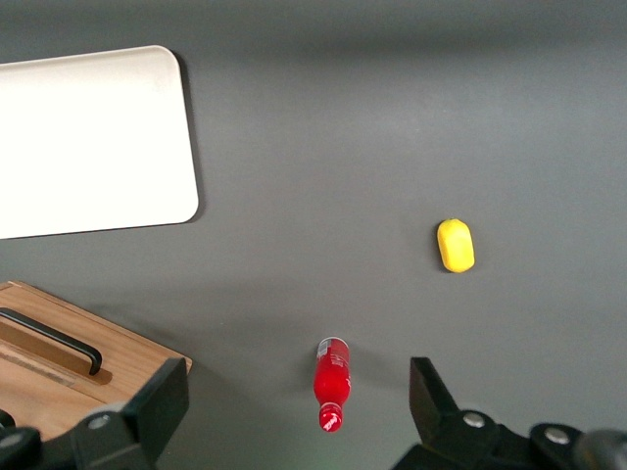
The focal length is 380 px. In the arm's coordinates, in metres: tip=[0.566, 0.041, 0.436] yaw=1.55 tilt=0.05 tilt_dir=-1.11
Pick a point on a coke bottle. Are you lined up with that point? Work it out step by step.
Coke bottle: at (332, 381)
Going straight down, the gripper lands at: (326, 226)
Error right in the picture ≈ 0.008 m
Error up in the picture ≈ -0.194 m
Picture right, in the arm's axes = (cos(yaw), sin(yaw)) = (cos(1.55), sin(1.55)) = (0.021, 1.000)
Picture up, in the arm's axes = (-sin(yaw), cos(yaw)) = (-1.000, 0.021)
Move = error right × picture right + error up × picture up = 0.008 × (0.021, 1.000) + (-0.194) × (-1.000, 0.021) = (0.194, 0.004) m
Goal = tip + move = (0.566, 0.041) + (0.194, 0.004) = (0.760, 0.045) m
Length of the move = √(0.194² + 0.004²) = 0.194 m
Lined up (within 0.02 m)? 0.194 ≥ 0.02, so no
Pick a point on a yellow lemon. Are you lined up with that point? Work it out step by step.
Yellow lemon: at (455, 245)
Going straight down, the gripper lands at: (326, 226)
Error right in the picture ≈ 0.188 m
Error up in the picture ≈ -0.024 m
Picture right, in the arm's axes = (cos(yaw), sin(yaw)) = (cos(1.55), sin(1.55)) = (0.021, 1.000)
Picture up, in the arm's axes = (-sin(yaw), cos(yaw)) = (-1.000, 0.021)
Move = error right × picture right + error up × picture up = 0.188 × (0.021, 1.000) + (-0.024) × (-1.000, 0.021) = (0.028, 0.187) m
Goal = tip + move = (0.566, 0.041) + (0.028, 0.187) = (0.594, 0.228) m
Length of the move = √(0.028² + 0.187²) = 0.189 m
Lined up (within 0.02 m)? 0.189 ≥ 0.02, so no
